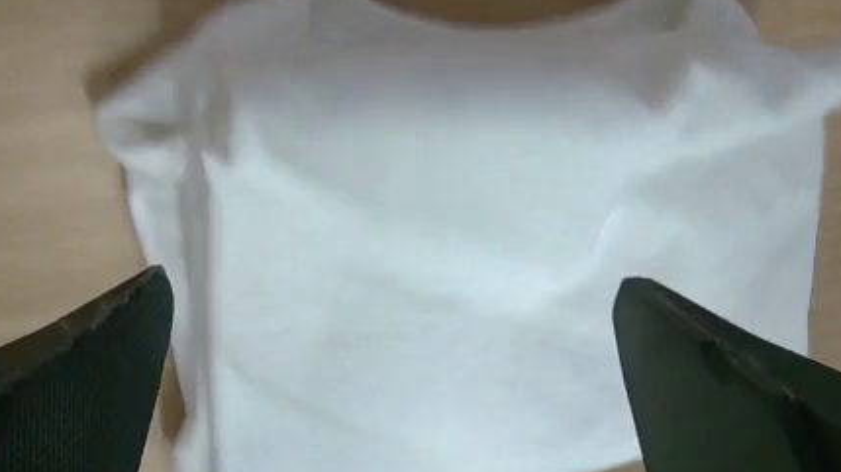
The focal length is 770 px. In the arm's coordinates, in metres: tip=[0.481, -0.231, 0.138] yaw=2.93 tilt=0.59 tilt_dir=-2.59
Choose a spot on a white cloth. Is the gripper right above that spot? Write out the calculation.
White cloth: pixel (396, 208)
Going straight down, the gripper lands at: (279, 132)
Error right in the image ≈ 0.034 m
Error up in the image ≈ -0.031 m
Image right, in the arm's axes = (cos(yaw), sin(yaw)) = (cos(2.93), sin(2.93)) = (-0.978, 0.210)
Image up, in the arm's axes = (-sin(yaw), cos(yaw)) = (-0.210, -0.978)
Move = error right × image right + error up × image up = 0.034 × (-0.978, 0.210) + (-0.031) × (-0.210, -0.978) = (-0.027, 0.037) m
New position = tip + move = (0.481, -0.231) + (-0.027, 0.037) = (0.454, -0.194) m
Length of the move = √((-0.027)² + 0.037²) = 0.046 m
Lined up (within 0.02 m)? 0.046 ≥ 0.02, so no
